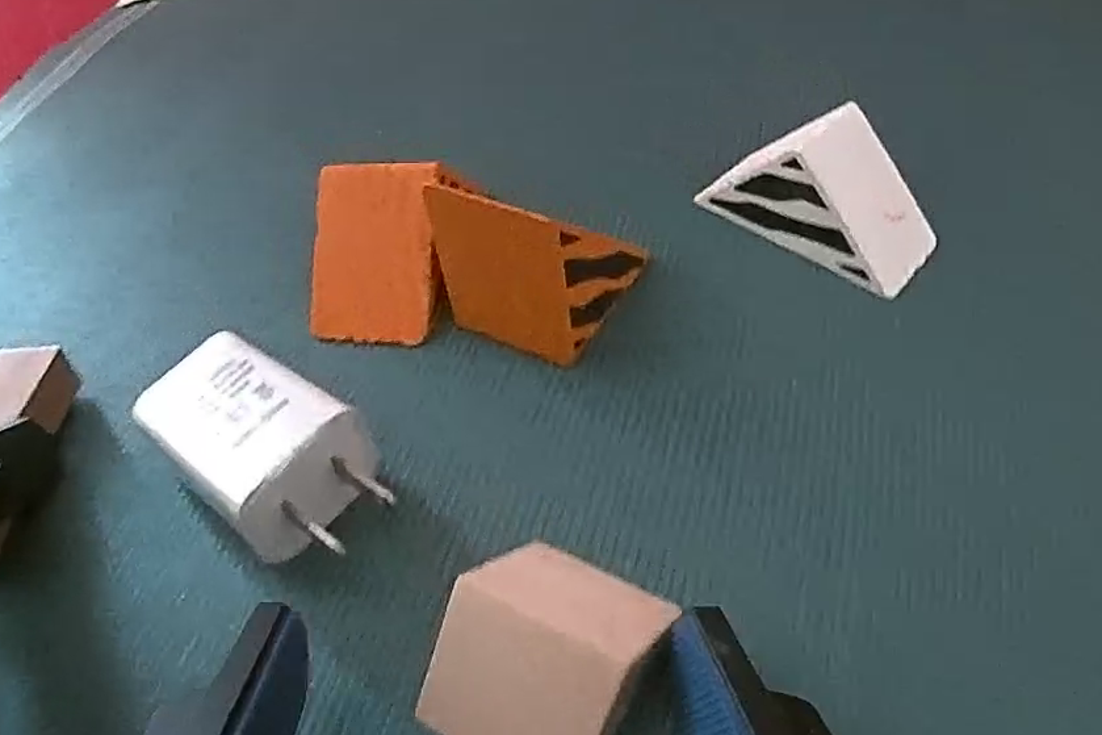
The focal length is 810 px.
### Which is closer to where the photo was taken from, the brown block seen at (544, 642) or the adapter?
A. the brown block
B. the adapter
A

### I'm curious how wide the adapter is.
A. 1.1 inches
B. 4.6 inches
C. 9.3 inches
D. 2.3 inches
A

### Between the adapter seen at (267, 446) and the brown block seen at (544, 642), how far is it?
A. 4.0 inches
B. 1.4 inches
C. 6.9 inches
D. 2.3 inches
D

